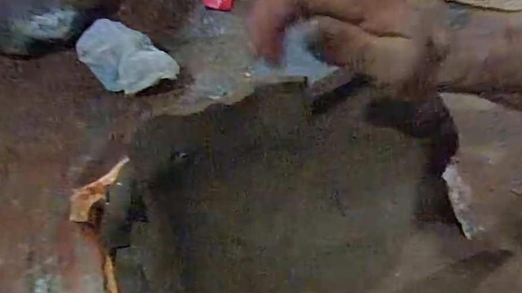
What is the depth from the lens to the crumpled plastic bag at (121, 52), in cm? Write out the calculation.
Edges: (100, 19), (173, 80)
Actual size across the line of sight ≈ 13.4 cm
Size in the image = √((173 − 100)² + (80 − 19)²) = 95 px
Focal length ≈ 420 px
Depth = focal length × actual size ÷ size in the image = 420 × 13.4 ÷ 95 = 59.2 cm
